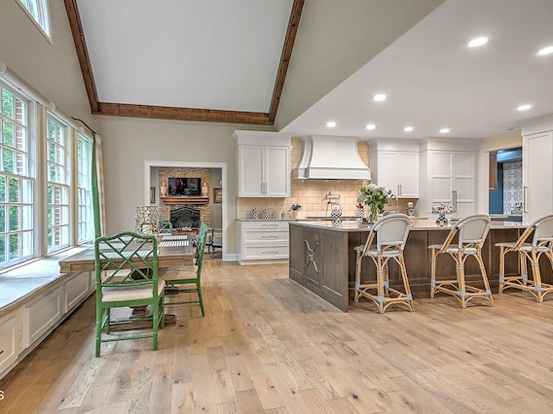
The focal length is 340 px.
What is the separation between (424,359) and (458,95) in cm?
352

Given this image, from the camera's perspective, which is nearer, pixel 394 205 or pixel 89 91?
pixel 89 91

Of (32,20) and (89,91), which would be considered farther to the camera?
(89,91)

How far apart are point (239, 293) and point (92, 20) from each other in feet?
15.2

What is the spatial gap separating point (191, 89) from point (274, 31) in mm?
1824

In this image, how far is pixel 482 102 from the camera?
482cm

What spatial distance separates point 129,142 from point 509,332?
6.37 metres

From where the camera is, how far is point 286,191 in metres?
6.83

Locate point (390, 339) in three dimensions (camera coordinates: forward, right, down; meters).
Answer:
(2.86, 0.95, 1.11)

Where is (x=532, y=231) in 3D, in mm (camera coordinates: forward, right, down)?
(4379, 3226, 314)

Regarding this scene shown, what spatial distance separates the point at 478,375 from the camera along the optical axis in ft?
7.40

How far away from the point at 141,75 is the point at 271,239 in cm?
379

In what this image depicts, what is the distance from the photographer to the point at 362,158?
298 inches

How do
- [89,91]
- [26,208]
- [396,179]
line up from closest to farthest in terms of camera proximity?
1. [26,208]
2. [89,91]
3. [396,179]

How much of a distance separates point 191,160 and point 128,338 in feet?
15.2

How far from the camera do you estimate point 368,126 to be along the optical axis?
20.4ft

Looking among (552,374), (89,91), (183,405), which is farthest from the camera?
(89,91)

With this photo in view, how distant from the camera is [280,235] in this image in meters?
6.62

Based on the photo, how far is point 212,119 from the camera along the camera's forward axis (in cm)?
671

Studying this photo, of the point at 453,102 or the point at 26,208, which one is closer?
the point at 26,208

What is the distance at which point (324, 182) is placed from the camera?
7.38 metres

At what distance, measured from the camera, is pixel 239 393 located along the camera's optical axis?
202 centimetres

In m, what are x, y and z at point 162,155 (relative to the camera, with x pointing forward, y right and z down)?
(6.54, -2.25, -1.00)
